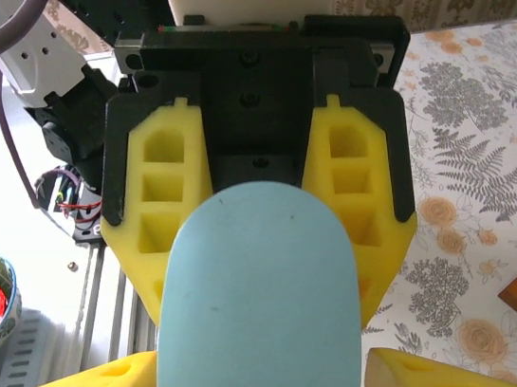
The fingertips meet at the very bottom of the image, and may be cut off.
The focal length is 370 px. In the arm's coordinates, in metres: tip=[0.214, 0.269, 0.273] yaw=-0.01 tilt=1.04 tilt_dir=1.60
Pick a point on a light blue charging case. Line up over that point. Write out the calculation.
Light blue charging case: at (260, 355)
Going straight down, the gripper lands at: (266, 368)
Offset right in the image ≈ 0.000 m
Offset up in the image ≈ -0.004 m
Image right, in the arm's axes = (cos(yaw), sin(yaw)) = (cos(-0.01), sin(-0.01)) = (1.000, -0.010)
Image up, in the arm's axes = (-sin(yaw), cos(yaw)) = (0.010, 1.000)
Move = offset right * image right + offset up * image up = 0.000 * (1.000, -0.010) + (-0.004) * (0.010, 1.000) = (0.000, -0.004) m
Goal = tip + move = (0.214, 0.269) + (0.000, -0.004) = (0.214, 0.265) m
Distance to move = sqrt(0.000^2 + (-0.004)^2) = 0.004 m
Lined up before the move (within 0.02 m)? 0.004 < 0.02, so yes
